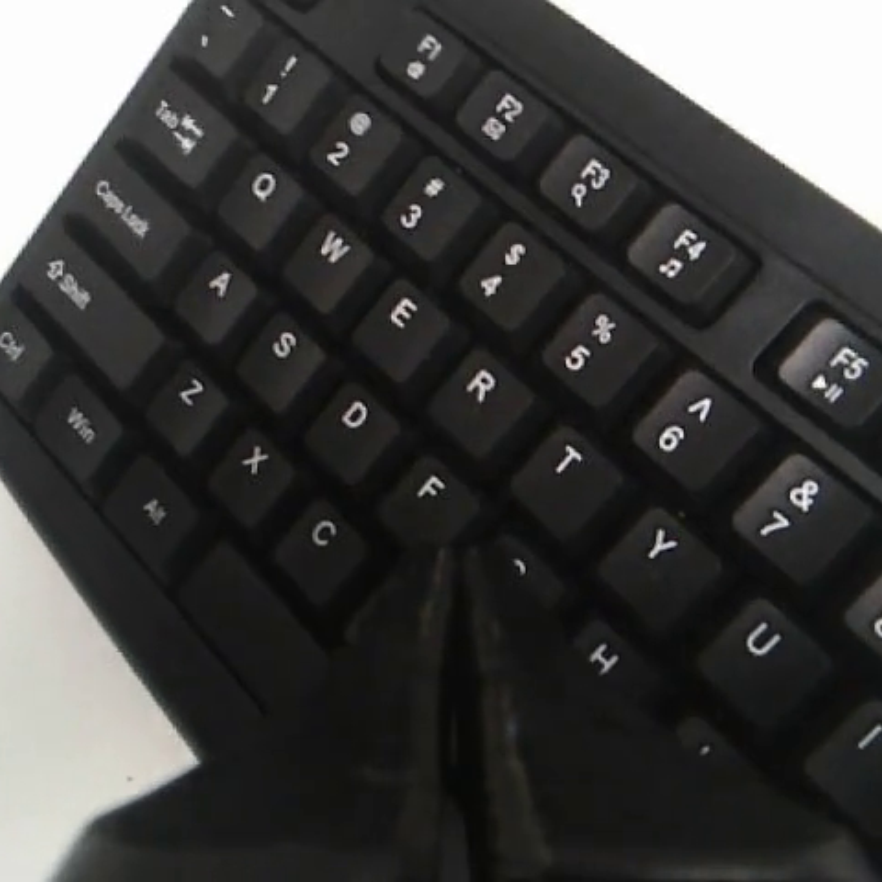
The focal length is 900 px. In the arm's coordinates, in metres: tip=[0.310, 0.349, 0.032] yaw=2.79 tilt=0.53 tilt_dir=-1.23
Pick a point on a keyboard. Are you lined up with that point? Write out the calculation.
Keyboard: at (395, 274)
Where the gripper would land: (511, 621)
Offset right in the image ≈ -0.022 m
Offset up in the image ≈ 0.058 m
Image right, in the arm's axes = (cos(yaw), sin(yaw)) = (cos(2.79), sin(2.79)) = (-0.939, 0.344)
Image up, in the arm's axes = (-sin(yaw), cos(yaw)) = (-0.344, -0.939)
Move = offset right × image right + offset up × image up = -0.022 × (-0.939, 0.344) + 0.058 × (-0.344, -0.939) = (0.001, -0.062) m
Target = tip + move = (0.310, 0.349) + (0.001, -0.062) = (0.311, 0.287) m
Length of the move = √(0.001² + (-0.062)²) = 0.062 m
Lined up (within 0.02 m)? 0.062 ≥ 0.02, so no
